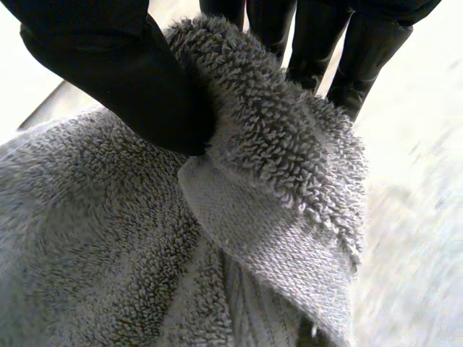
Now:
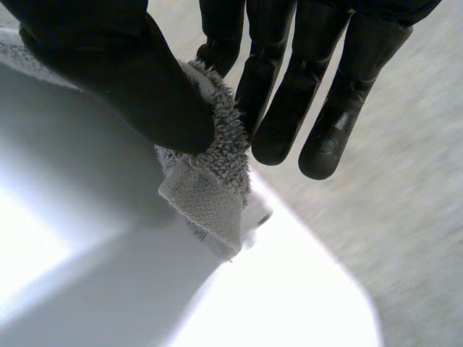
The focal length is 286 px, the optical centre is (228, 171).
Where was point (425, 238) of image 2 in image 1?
out of view
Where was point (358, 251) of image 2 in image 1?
out of view
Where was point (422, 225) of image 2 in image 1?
out of view
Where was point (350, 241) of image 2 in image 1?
out of view
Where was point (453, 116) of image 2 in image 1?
[395, 330]
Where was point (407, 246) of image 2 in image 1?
out of view
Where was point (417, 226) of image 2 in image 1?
out of view
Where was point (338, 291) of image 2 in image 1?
out of view
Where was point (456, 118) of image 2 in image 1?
[397, 332]
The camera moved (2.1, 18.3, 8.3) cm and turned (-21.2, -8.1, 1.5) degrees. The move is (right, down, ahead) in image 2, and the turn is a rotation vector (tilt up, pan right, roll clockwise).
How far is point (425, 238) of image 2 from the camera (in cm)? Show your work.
Match in image 1: out of view, so can't triangulate
Estimated depth ≈ 52.6 cm
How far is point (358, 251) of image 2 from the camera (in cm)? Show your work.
Match in image 1: out of view, so can't triangulate
Estimated depth ≈ 57.1 cm
